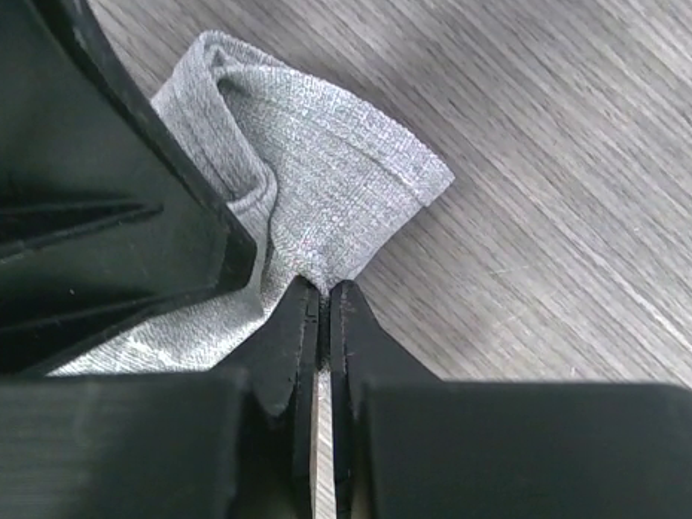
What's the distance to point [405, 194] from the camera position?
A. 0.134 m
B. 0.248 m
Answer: A. 0.134 m
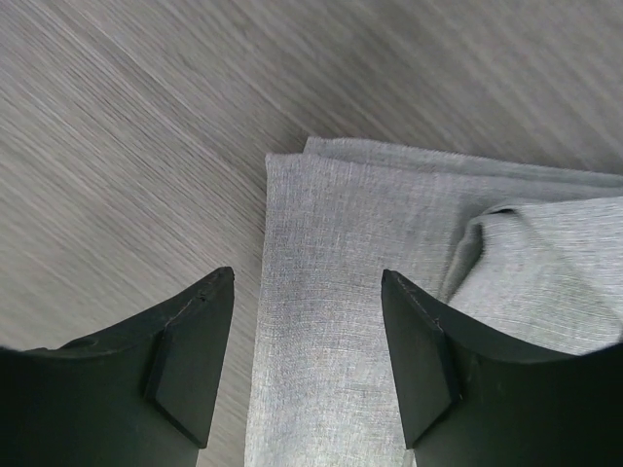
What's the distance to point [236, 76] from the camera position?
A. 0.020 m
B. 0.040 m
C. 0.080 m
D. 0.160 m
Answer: D. 0.160 m
